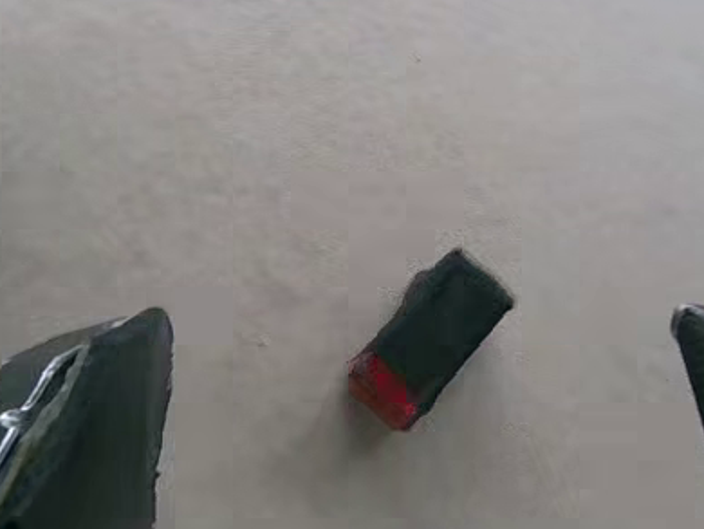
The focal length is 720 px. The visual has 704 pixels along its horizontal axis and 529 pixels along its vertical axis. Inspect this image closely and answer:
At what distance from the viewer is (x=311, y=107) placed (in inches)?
6.15

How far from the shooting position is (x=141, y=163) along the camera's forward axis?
14.5cm

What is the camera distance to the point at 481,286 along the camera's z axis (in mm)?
135

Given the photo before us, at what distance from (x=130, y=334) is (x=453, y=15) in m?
0.12

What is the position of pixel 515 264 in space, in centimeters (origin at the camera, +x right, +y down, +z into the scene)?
(3.4, 0.0, 15.0)

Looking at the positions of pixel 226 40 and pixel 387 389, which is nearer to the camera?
pixel 387 389

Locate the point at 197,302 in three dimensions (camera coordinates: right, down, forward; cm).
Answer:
(-3.0, 0.8, 13.7)

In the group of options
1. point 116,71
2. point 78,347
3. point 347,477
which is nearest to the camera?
point 78,347

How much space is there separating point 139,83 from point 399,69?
0.06m

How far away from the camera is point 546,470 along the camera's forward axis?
0.442ft

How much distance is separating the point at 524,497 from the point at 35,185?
0.370ft

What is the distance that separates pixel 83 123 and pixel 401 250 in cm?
7.1

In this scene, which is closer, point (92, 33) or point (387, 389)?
point (387, 389)

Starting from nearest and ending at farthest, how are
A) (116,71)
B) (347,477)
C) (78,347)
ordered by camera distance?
(78,347), (347,477), (116,71)

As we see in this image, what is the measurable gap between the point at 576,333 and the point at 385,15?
85mm

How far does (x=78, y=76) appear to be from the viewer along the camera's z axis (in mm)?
149

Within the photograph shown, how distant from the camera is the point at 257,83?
156 mm

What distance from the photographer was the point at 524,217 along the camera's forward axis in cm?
15.5

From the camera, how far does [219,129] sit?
150 mm

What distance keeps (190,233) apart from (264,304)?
0.82 inches

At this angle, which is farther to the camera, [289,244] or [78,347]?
[289,244]

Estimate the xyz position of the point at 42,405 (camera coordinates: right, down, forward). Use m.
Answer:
(-0.030, 0.014, 0.067)

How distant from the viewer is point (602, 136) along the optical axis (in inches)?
6.51
